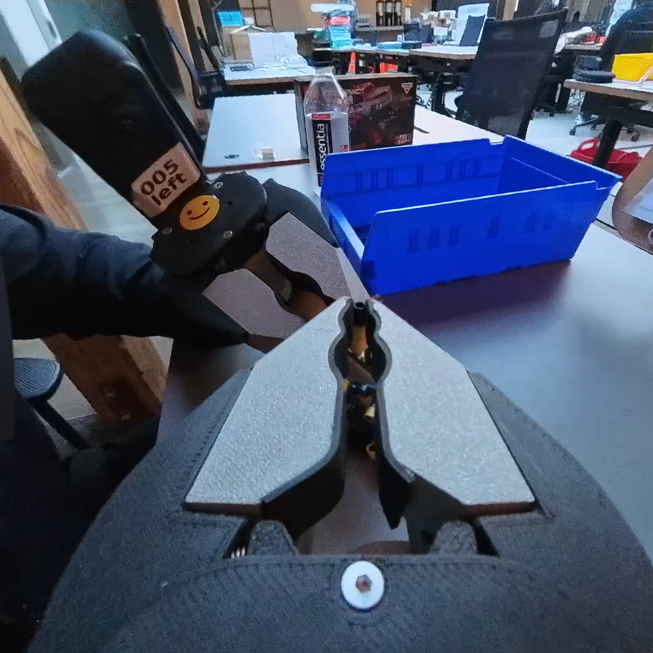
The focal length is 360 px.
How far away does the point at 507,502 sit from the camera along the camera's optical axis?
2.39 inches

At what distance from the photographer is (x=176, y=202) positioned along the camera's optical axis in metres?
0.23

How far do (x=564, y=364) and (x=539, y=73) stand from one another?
147.0 cm

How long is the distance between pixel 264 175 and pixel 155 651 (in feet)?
2.66

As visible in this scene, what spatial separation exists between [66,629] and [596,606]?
0.07 metres

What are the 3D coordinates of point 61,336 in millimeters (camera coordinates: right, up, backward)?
(-702, -30, -1044)

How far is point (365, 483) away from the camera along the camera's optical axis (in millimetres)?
238

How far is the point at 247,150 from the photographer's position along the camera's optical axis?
36.33 inches

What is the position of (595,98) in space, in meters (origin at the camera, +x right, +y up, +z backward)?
(1.446, 1.221, -1.831)

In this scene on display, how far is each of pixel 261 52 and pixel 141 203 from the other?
13.397 ft

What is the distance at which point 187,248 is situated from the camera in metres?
0.21

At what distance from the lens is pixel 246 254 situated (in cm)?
21.5

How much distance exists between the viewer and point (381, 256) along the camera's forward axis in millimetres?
365

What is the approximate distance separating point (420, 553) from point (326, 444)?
16.9 centimetres

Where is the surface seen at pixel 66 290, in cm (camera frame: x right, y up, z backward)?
(-24.2, 3.4, -36.8)

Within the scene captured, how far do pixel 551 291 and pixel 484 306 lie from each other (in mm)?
87

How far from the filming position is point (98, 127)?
0.17 m

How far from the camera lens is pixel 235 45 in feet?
11.79
